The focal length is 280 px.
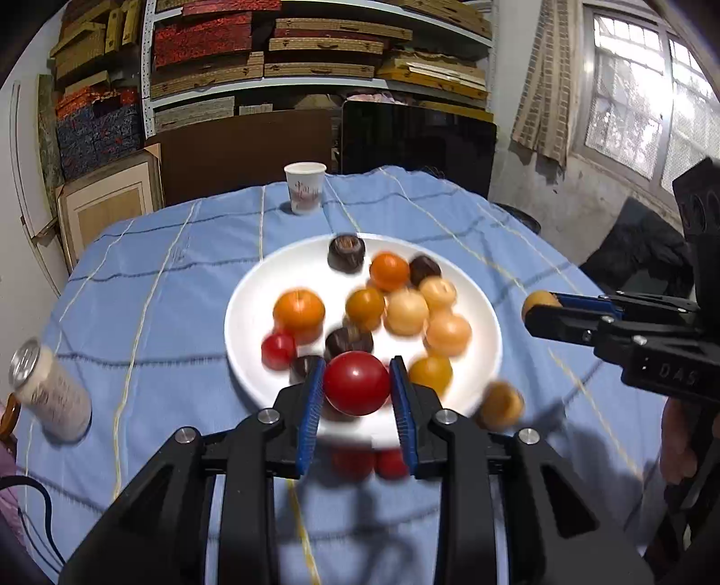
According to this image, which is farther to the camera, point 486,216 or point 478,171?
point 478,171

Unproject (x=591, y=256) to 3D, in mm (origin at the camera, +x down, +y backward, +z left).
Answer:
(-192, -949, -1114)

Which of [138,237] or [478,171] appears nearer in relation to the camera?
[138,237]

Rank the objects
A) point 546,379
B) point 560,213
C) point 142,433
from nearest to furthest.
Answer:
point 142,433 < point 546,379 < point 560,213

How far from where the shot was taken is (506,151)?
1410 mm

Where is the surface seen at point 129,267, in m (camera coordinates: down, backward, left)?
(-0.045, -0.328, 0.358)

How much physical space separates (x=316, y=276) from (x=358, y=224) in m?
0.174

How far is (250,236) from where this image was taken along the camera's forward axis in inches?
16.12

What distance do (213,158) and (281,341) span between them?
3.945ft

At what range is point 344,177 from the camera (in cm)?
63.7

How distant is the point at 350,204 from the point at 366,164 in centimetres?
87.2

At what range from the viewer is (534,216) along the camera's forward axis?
1.385 metres

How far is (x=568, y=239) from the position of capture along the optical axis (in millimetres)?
1195

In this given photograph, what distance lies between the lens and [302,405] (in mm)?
87

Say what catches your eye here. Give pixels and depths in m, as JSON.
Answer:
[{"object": "red tomato", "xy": [357, 383], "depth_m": 0.106}]

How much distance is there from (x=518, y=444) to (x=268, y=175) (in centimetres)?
134.8

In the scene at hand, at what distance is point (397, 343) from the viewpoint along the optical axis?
0.841 ft

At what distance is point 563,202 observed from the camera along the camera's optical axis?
1157 mm
